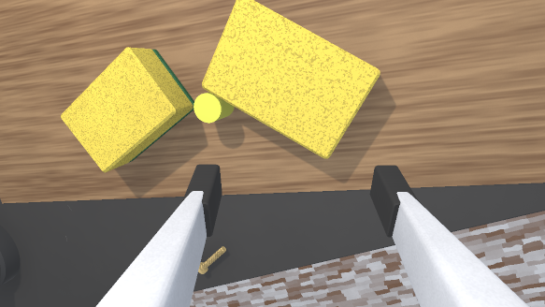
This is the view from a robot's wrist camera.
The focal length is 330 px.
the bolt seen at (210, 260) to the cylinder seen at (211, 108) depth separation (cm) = 7
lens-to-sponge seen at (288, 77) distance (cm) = 24
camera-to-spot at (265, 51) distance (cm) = 24
